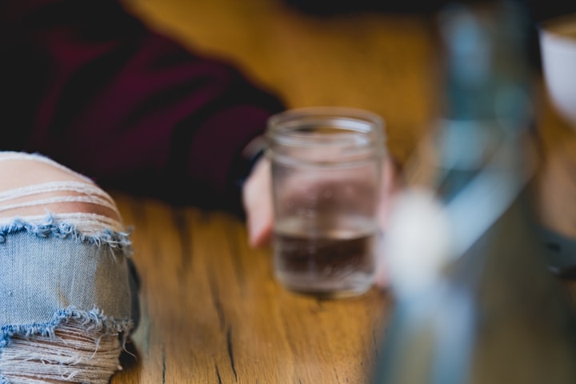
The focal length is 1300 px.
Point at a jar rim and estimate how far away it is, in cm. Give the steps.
Position in the image: (327, 121)
Edge pixels: (267, 126), (383, 124)
Size in pixels = √((383 - 267)² + (126 - 124)²) = 116 px
Real size ≈ 7.0 cm
Distance = focal length · real size / size in pixels = 1300 · 7.0 / 116 = 78.4 cm
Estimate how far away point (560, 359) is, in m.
0.521
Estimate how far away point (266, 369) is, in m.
0.678
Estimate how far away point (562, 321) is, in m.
0.527
